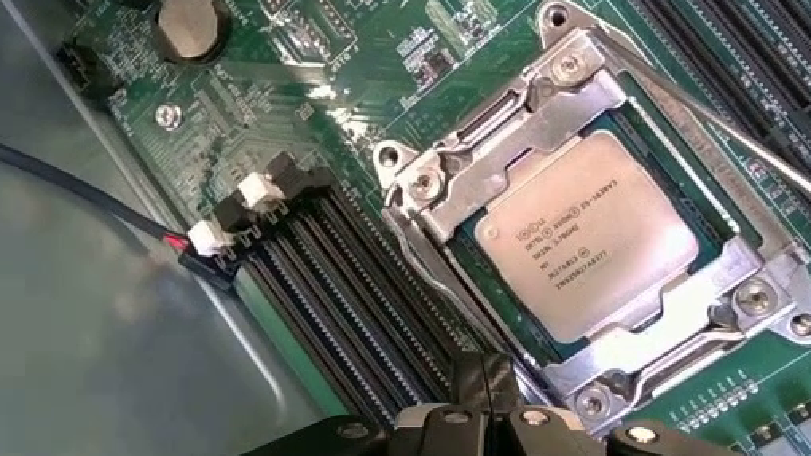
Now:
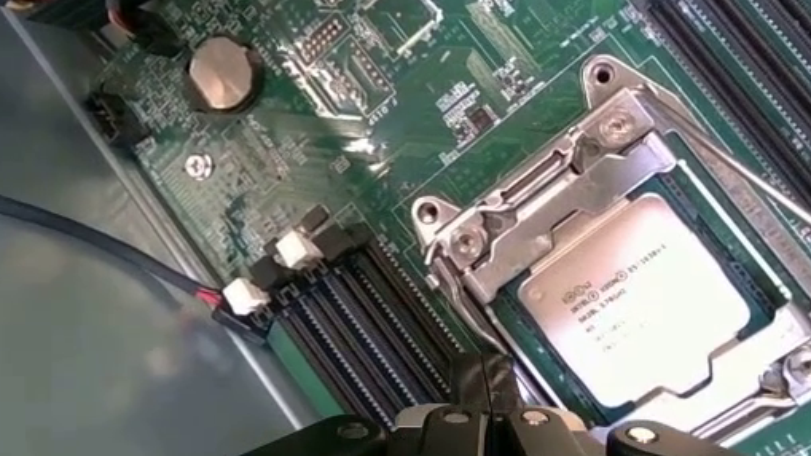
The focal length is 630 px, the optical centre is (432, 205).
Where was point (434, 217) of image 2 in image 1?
[394, 161]
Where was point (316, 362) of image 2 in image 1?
[281, 307]
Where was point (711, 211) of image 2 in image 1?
[662, 148]
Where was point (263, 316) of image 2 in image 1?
[227, 258]
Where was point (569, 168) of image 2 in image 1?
[523, 107]
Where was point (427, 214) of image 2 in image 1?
[388, 158]
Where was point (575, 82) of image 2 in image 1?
[530, 24]
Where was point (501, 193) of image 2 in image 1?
[457, 134]
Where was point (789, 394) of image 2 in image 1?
[738, 327]
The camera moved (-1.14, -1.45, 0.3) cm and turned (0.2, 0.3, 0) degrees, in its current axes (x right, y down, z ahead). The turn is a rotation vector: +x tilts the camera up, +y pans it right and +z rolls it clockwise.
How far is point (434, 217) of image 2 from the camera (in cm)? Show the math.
Match in image 1: (394, 161)
Lens distortion: small
With the camera's turn undone = (394, 161) rotated by (-0.2, -0.3, 0) degrees = (391, 163)
Parallax in y = 163 - 217 = -54 px
Pixels from centre = 163 - 205 = -42 px
Depth = (focal length * move down - pixels from centre * move ahead) / parallax = (630 * (-1.45) - (-42) * 0.3) / (-54) = (-913.5 - (-12.6)) / (-54) = -900.9 / (-54) = 16.7 cm
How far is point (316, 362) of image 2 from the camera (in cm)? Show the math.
Match in image 1: (281, 307)
Lens distortion: small
With the camera's turn undone = (281, 307) rotated by (-0.2, -0.3, 0) degrees = (277, 309)
Parallax in y = 309 - 362 = -53 px
Pixels from centre = 309 - 205 = 104 px
Depth = (focal length * move down - pixels from centre * move ahead) / parallax = (630 * (-1.45) - 104 * 0.3) / (-53) = (-913.5 - 31.2) / (-53) = -944.7 / (-53) = 17.8 cm
